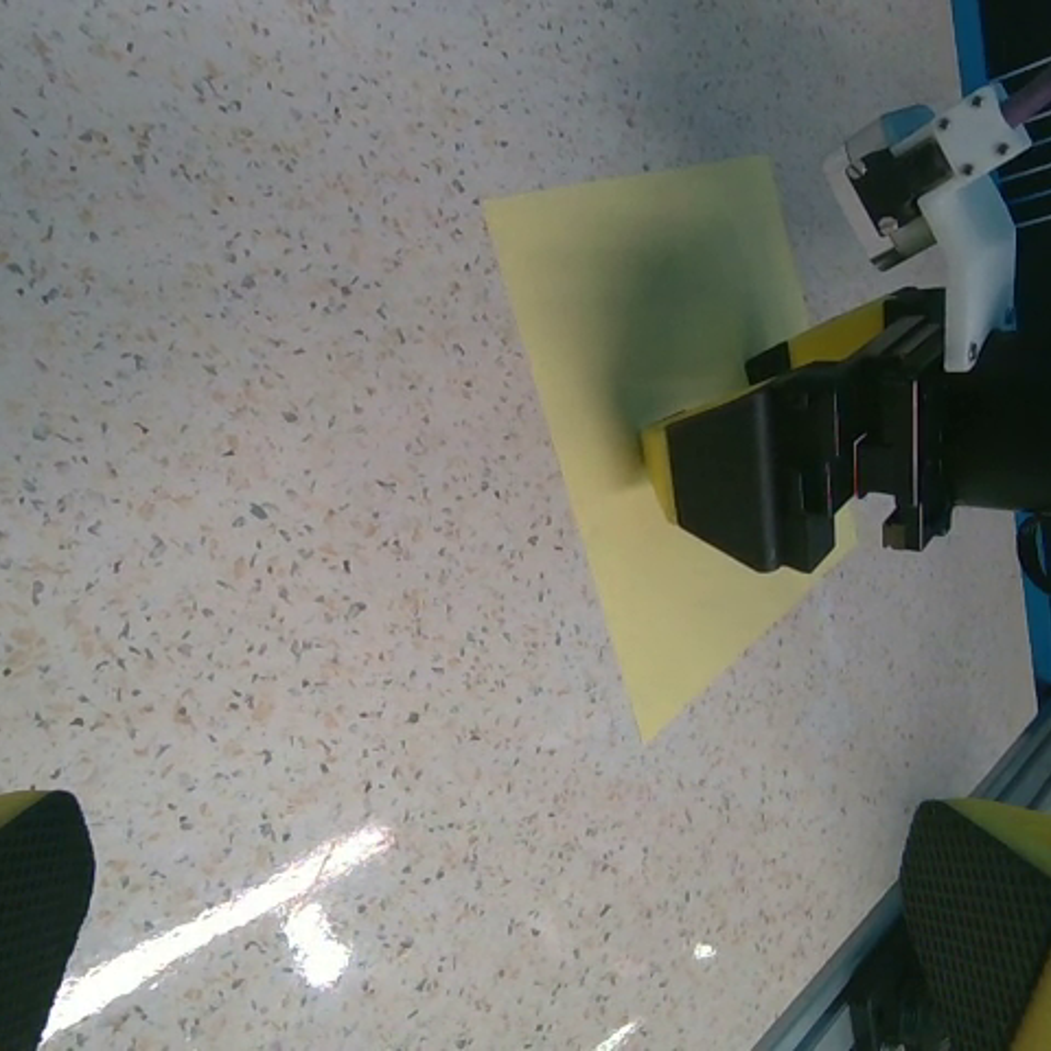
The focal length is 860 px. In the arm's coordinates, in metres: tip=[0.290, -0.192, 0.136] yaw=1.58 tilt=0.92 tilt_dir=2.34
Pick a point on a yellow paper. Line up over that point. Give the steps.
Yellow paper: at (649, 283)
Where the gripper would land: (97, 725)
Offset right in the picture ≈ 0.196 m
Offset up in the picture ≈ 0.152 m
Picture right, in the arm's axes = (cos(yaw), sin(yaw)) = (cos(1.58), sin(1.58)) = (-0.009, 1.000)
Picture up, in the arm's axes = (-sin(yaw), cos(yaw)) = (-1.000, -0.009)
Move = offset right × picture right + offset up × picture up = 0.196 × (-0.009, 1.000) + 0.152 × (-1.000, -0.009) = (-0.154, 0.195) m
Goal = tip + move = (0.290, -0.192) + (-0.154, 0.195) = (0.136, 0.003) m
Length of the move = √((-0.154)² + 0.195²) = 0.248 m
Lined up already (within 0.02 m)? 0.248 ≥ 0.02, so no
